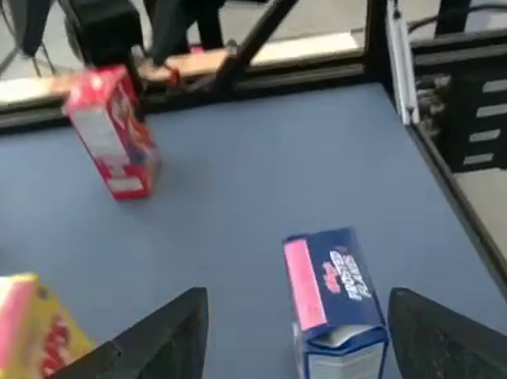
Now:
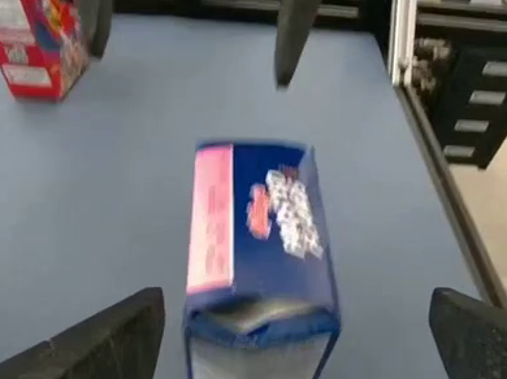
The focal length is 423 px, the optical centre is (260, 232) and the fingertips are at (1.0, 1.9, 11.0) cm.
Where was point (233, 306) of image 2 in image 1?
[328, 333]
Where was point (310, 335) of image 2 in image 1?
[372, 344]
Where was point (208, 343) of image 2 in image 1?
[318, 357]
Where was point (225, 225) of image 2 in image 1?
[313, 289]
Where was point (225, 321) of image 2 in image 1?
[326, 342]
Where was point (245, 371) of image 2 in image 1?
[340, 371]
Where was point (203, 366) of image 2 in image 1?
[315, 369]
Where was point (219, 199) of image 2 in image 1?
[305, 274]
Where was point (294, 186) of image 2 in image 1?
[347, 259]
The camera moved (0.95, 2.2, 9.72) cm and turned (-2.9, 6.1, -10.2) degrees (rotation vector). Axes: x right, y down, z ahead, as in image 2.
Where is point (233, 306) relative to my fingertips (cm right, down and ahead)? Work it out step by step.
Same point in image 1: (328, 333)
Lens distortion: small
Corrected for the turn = (328, 333) rotated by (2.9, -6.1, 10.2) degrees = (266, 316)
Shift in x = 266 − 233 = 33 px
Pixels from centre = 266 − 260 = 6 px
Depth = (focal length × move right − pixels from centre × move ahead) ÷ shift = (423 × 0.95 − 6 × 9.72) ÷ 33 = (401.85 − 58.32) ÷ 33 = 343.53 ÷ 33 = 10.4 cm
Right of the camera = (x − centre x) × depth ÷ focal length = (233 − 260) × 10.4 ÷ 423 = -0.7 cm
Down from the camera = (y − centre y) × depth ÷ focal length = (306 − 232) × 10.4 ÷ 423 = 1.8 cm
Offset = (right, down, depth) − fingertips = (-0.7, 1.8, 10.4) − (1.0, 1.9, 11.0) = (-1.7, -0.1, -0.6) cm
Between the fingers? yes
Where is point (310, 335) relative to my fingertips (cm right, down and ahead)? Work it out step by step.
Same point in image 1: (372, 344)
Lens distortion: small
Corrected for the turn = (372, 344) rotated by (2.9, -6.1, 10.2) degrees = (305, 333)
Shift in x = 305 − 310 = -5 px, too small to triangulate
Estimated depth ≈ 10.6 cm
Right of the camera = (x − centre x) × depth ÷ focal length = (310 − 260) × 10.6 ÷ 423 = 1.3 cm
Down from the camera = (y − centre y) × depth ÷ focal length = (335 − 232) × 10.6 ÷ 423 = 2.6 cm
Offset = (right, down, depth) − fingertips = (1.3, 2.6, 10.6) − (1.0, 1.9, 11.0) = (0.3, 0.7, -0.4) cm
Between the fingers? yes
